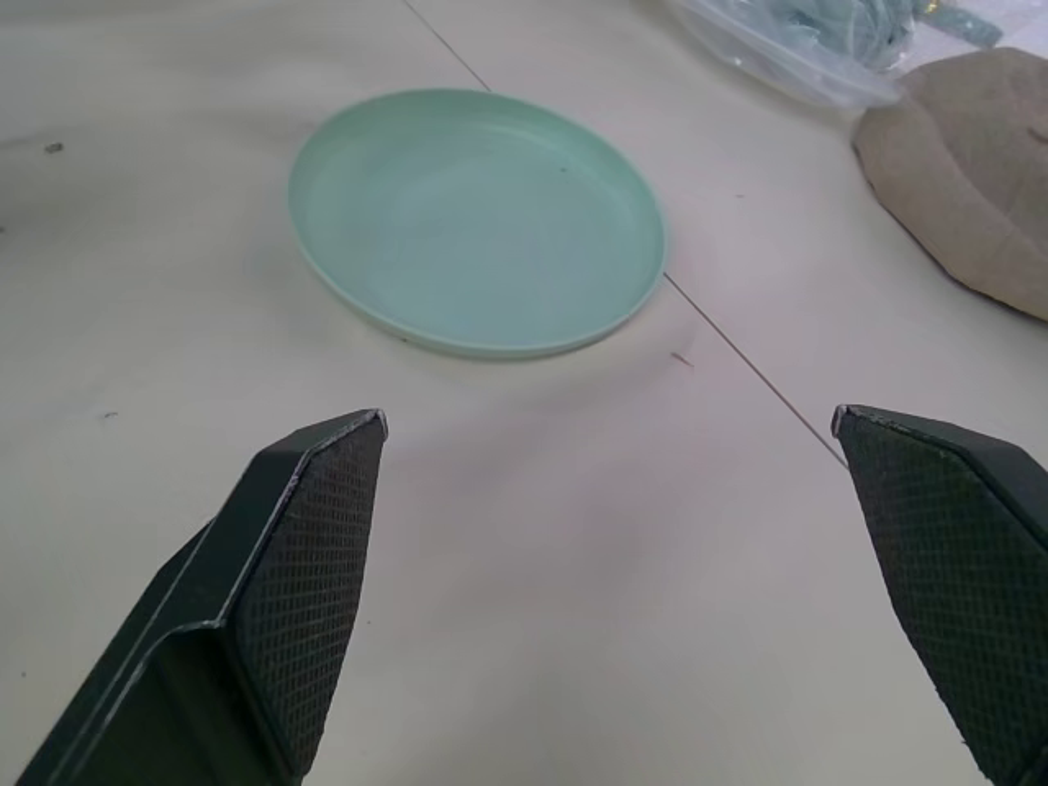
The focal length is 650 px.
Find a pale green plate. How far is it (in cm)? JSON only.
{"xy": [488, 230], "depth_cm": 35.4}
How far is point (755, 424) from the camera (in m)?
0.314
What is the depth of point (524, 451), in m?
0.274
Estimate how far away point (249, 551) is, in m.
0.062
